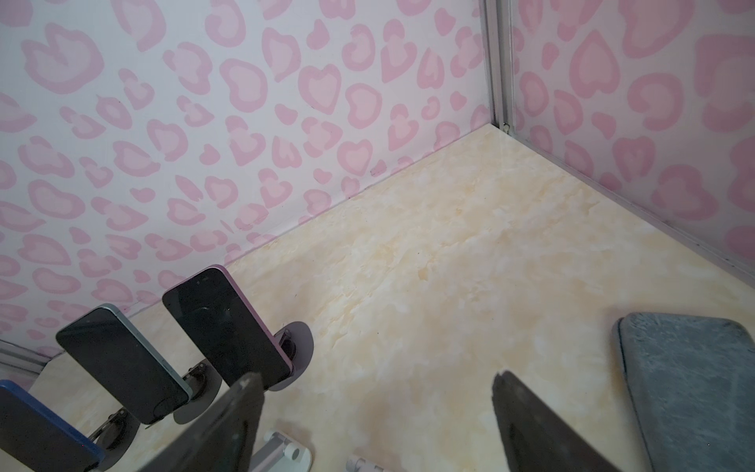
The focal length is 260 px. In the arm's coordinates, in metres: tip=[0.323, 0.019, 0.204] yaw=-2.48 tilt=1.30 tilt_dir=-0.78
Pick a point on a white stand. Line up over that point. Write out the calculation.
White stand: at (286, 453)
Where the gripper would land: (467, 467)
Gap right in the picture ≈ -0.167 m
Gap up in the picture ≈ 0.016 m
Picture right, in the arm's axes = (cos(yaw), sin(yaw)) = (cos(-2.48), sin(-2.48)) = (-0.789, -0.614)
Picture up, in the arm's axes = (-sin(yaw), cos(yaw)) = (0.614, -0.789)
Move = gap right × picture right + gap up × picture up = -0.167 × (-0.789, -0.614) + 0.016 × (0.614, -0.789) = (0.142, 0.090) m
Target = tip + move = (0.323, 0.019) + (0.142, 0.090) = (0.465, 0.109) m
Distance to move = √(0.142² + 0.090²) = 0.168 m
Lined up already (within 0.02 m)? 0.168 ≥ 0.02, so no
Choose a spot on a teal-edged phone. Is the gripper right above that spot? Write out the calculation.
Teal-edged phone: at (122, 368)
Where the gripper would land: (467, 467)
Gap right in the picture ≈ -0.355 m
Gap up in the picture ≈ 0.091 m
Picture right, in the arm's axes = (cos(yaw), sin(yaw)) = (cos(-2.48), sin(-2.48)) = (-0.789, -0.614)
Picture up, in the arm's axes = (-sin(yaw), cos(yaw)) = (0.614, -0.789)
Move = gap right × picture right + gap up × picture up = -0.355 × (-0.789, -0.614) + 0.091 × (0.614, -0.789) = (0.336, 0.146) m
Target = tip + move = (0.323, 0.019) + (0.336, 0.146) = (0.659, 0.165) m
Distance to move = √(0.336² + 0.146²) = 0.366 m
Lined up (within 0.02 m)? 0.366 ≥ 0.02, so no
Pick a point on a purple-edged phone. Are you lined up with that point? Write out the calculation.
Purple-edged phone: at (228, 330)
Where the gripper would land: (467, 467)
Gap right in the picture ≈ -0.207 m
Gap up in the picture ≈ 0.107 m
Picture right, in the arm's axes = (cos(yaw), sin(yaw)) = (cos(-2.48), sin(-2.48)) = (-0.789, -0.614)
Picture up, in the arm's axes = (-sin(yaw), cos(yaw)) = (0.614, -0.789)
Move = gap right × picture right + gap up × picture up = -0.207 × (-0.789, -0.614) + 0.107 × (0.614, -0.789) = (0.229, 0.043) m
Target = tip + move = (0.323, 0.019) + (0.229, 0.043) = (0.552, 0.062) m
Distance to move = √(0.229² + 0.043²) = 0.233 m
Lined up (within 0.02 m)? 0.233 ≥ 0.02, so no
